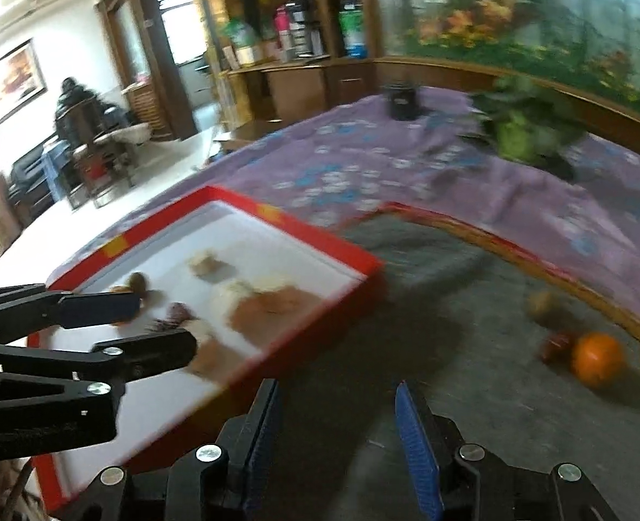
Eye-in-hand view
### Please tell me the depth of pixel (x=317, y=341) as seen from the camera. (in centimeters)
around 19.2cm

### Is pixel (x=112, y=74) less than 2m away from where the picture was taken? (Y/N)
N

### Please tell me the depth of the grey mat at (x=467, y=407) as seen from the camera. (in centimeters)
around 15.9cm

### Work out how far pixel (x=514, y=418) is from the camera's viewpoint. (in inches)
around 5.8in

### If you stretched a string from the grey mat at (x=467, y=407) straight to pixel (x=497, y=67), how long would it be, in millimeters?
around 1334mm

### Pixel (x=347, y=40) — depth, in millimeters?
around 1351mm

